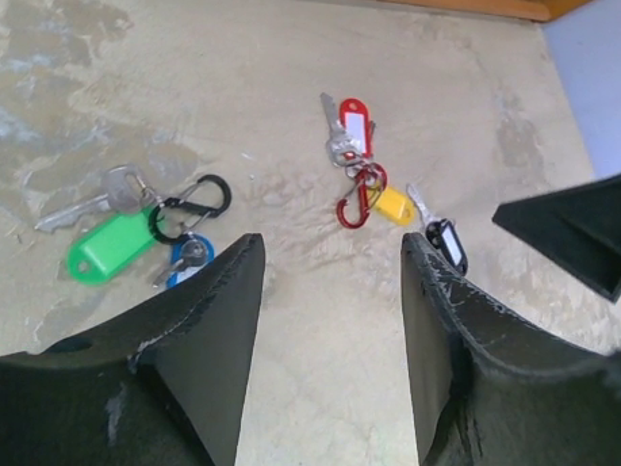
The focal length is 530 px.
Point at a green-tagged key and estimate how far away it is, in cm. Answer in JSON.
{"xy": [118, 240], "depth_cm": 24.6}
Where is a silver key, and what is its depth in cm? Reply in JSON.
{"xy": [121, 195], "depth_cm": 25.4}
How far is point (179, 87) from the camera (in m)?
0.296
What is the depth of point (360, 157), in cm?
36.8
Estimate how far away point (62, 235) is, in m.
0.235
